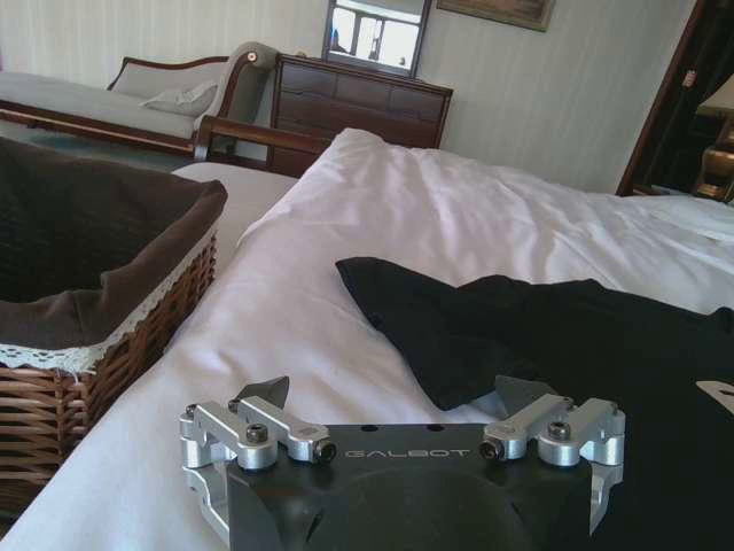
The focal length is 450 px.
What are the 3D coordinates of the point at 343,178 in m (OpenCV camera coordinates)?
(-0.045, -0.182, 0.800)

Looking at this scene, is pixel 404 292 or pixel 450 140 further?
pixel 450 140

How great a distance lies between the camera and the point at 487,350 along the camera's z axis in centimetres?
33.8

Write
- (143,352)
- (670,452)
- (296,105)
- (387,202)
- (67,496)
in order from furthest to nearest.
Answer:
(296,105), (387,202), (143,352), (670,452), (67,496)

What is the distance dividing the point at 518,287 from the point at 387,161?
0.761m

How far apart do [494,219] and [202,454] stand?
28.46 inches

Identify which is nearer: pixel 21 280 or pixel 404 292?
pixel 404 292

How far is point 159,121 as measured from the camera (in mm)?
2714

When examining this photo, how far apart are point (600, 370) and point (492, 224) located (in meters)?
0.445

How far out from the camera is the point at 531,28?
3.148 m

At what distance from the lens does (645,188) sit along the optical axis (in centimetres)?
236.5

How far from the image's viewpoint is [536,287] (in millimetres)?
506

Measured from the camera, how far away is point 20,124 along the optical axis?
3.234m

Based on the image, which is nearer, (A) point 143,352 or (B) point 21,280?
(A) point 143,352

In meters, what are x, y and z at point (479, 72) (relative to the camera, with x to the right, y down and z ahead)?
(0.808, -1.518, 3.275)

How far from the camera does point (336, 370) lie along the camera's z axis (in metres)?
0.284

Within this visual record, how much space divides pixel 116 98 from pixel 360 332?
3.206 meters

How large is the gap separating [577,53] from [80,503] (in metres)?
3.851

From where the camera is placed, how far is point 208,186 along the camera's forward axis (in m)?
0.495

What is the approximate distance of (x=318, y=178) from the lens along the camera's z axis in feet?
2.568

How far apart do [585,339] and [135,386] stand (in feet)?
1.209

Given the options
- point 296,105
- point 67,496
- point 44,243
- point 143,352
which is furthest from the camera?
point 296,105

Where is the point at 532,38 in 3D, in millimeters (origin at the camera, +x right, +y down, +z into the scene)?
(1162, -1725, 3185)
